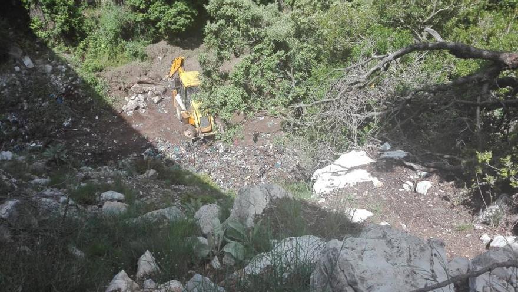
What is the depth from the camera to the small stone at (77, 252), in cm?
339.8
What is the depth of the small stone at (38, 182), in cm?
695.3
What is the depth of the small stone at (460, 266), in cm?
286.3
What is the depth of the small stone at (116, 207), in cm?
547.3
